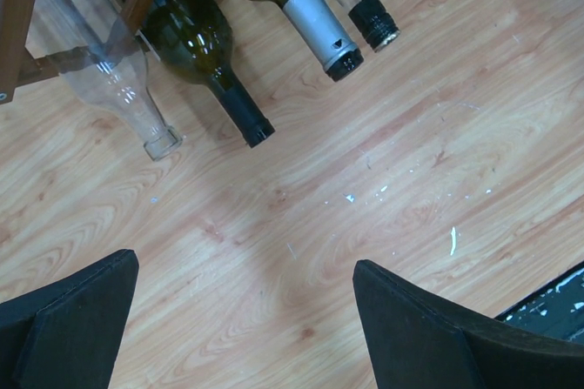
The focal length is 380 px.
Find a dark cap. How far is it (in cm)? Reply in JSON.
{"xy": [350, 61], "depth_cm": 27.5}
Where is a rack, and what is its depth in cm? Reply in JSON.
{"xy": [9, 69], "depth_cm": 25.8}
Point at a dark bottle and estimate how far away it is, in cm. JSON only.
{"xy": [311, 30], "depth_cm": 27.6}
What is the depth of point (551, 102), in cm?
43.6
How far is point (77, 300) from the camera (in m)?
0.097
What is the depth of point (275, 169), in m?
0.445
